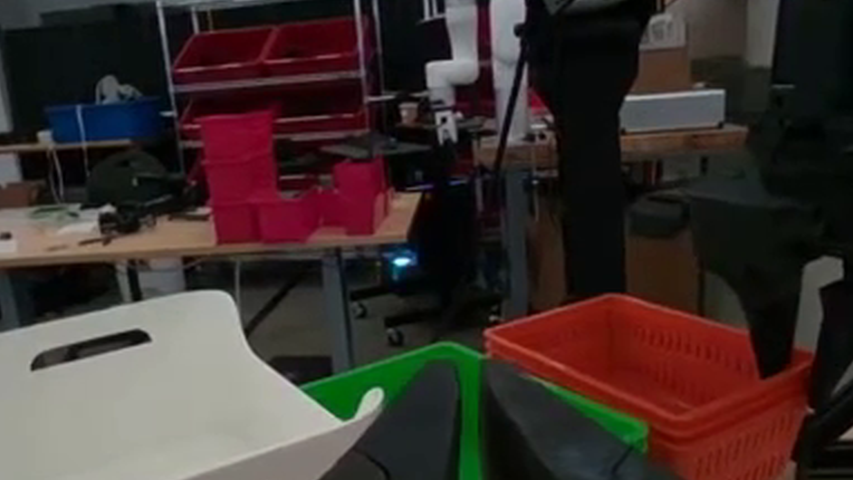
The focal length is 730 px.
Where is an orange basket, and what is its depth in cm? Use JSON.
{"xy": [653, 358], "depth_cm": 46.6}
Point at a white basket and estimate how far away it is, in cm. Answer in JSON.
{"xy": [150, 436], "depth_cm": 37.7}
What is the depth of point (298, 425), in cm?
31.9
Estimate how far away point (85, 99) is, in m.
4.67
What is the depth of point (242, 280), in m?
4.03
